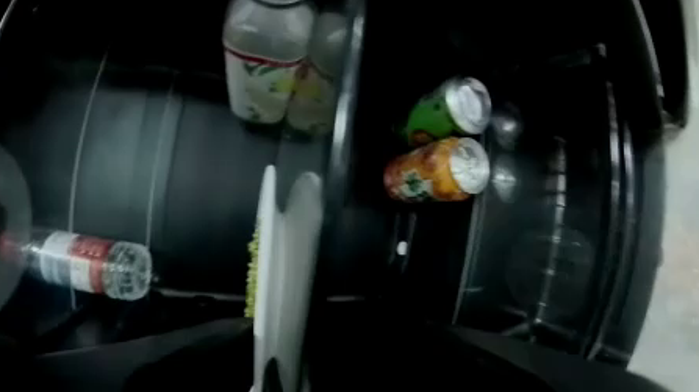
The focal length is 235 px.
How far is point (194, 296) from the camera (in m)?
0.264
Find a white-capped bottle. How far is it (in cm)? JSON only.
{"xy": [271, 40], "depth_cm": 13.3}
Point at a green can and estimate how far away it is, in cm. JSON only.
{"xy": [447, 109], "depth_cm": 20.0}
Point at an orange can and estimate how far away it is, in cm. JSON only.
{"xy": [435, 169], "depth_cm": 20.8}
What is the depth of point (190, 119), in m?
0.254
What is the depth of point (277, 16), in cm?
12.0
